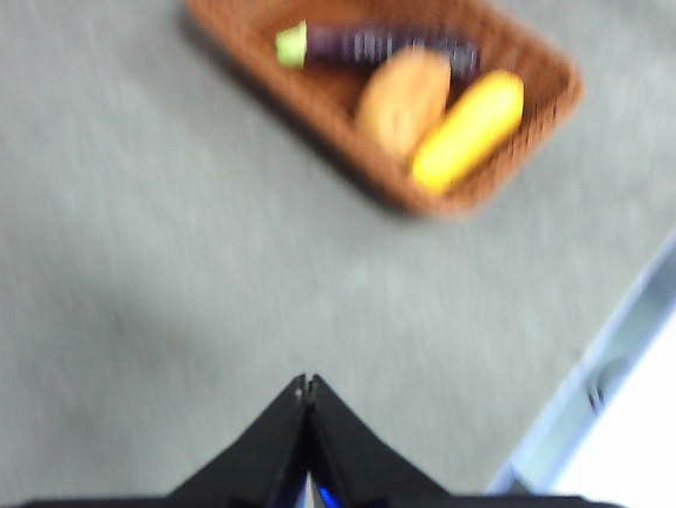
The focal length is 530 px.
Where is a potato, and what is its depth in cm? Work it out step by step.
Position in the image: (401, 103)
Endpoints: (373, 74), (438, 121)
Apparent size = sqrt((438 - 373)^2 + (121 - 74)^2) = 80 px
Physical size: about 6.5 cm
Depth = focal length * physical size / apparent size = 530 * 6.5 / 80 = 43.1 cm
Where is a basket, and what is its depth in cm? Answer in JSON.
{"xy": [313, 101], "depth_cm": 41.0}
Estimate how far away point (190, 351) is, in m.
0.37
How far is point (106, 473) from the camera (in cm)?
33.4
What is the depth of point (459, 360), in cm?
38.7
